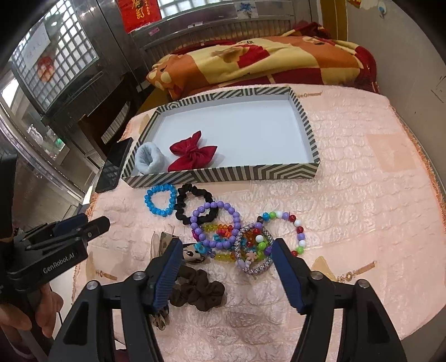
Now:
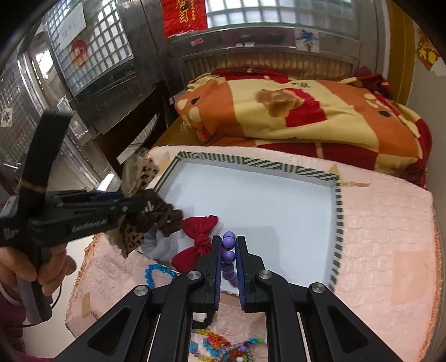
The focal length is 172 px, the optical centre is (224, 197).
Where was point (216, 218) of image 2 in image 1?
[199, 132]
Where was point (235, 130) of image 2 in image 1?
[200, 81]
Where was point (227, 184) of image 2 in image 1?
[202, 117]
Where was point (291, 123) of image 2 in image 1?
[242, 64]
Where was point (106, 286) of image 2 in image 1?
[108, 236]
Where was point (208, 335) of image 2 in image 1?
[217, 229]
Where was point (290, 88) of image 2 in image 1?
[237, 45]
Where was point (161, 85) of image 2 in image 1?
[128, 76]
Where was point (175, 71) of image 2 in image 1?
[139, 60]
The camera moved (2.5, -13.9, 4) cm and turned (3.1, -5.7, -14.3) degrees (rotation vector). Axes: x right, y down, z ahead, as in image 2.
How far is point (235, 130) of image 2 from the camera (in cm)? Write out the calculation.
In image 1: (200, 81)
Lens distortion: too large to triangulate
Depth by eye: about 33.9 cm
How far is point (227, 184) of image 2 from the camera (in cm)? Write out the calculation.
In image 1: (202, 117)
Lens distortion: too large to triangulate
Depth by eye: about 32.6 cm
